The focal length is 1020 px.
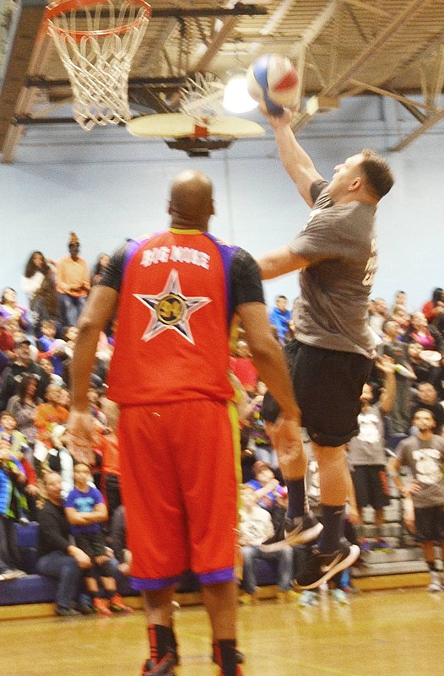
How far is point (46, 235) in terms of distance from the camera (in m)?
18.7

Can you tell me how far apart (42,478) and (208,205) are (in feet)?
22.9

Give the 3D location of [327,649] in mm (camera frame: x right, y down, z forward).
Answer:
(742, 2200, 7160)

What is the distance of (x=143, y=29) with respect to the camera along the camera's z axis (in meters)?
10.3

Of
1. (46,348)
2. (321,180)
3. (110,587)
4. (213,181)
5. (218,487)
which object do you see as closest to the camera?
(218,487)

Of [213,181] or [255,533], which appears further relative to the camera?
[213,181]

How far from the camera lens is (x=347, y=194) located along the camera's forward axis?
199 inches

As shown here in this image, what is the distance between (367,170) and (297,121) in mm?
14833

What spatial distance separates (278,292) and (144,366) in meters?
15.3

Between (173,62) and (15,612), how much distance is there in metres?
10.4

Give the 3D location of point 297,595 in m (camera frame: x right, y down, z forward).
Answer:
(0.83, 2.84, 11.18)

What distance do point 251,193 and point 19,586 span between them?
11076 millimetres

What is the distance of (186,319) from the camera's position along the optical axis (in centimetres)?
448

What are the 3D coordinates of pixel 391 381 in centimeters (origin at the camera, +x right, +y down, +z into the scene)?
(230, 59, 1384)

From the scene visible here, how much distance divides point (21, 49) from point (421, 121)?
12251mm

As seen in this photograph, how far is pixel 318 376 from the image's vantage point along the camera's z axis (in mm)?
5167

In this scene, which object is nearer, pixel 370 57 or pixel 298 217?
pixel 370 57

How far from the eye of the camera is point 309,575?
18.1 ft

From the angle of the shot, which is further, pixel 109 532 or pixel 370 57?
pixel 370 57

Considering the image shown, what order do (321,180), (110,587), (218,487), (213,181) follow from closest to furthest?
1. (218,487)
2. (321,180)
3. (110,587)
4. (213,181)

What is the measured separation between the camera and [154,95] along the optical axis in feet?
49.2

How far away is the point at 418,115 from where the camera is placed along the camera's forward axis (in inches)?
774

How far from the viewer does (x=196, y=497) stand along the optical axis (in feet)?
14.4
